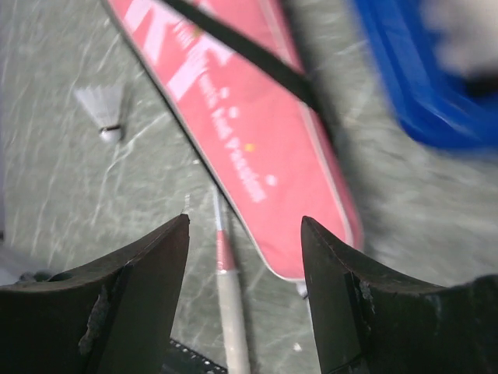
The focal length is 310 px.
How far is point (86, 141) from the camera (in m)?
0.488
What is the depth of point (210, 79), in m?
0.323
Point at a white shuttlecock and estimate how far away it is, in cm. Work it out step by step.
Position in the image: (101, 101)
Edges: (99, 86), (99, 132)
Span in the image = 132 - 86 = 46 px
Physical span ≈ 7.0 cm
Distance = focal length * physical span / span in the image = 310 * 7.0 / 46 = 47.2 cm
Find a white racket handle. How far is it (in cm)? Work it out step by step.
Position in the image: (229, 287)
Edges: (221, 323), (244, 321)
Span in the image = sqrt((244 - 221)^2 + (323 - 321)^2) = 23 px
Physical span ≈ 2.6 cm
Distance = focal length * physical span / span in the image = 310 * 2.6 / 23 = 35.0 cm
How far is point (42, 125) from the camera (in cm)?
54.8
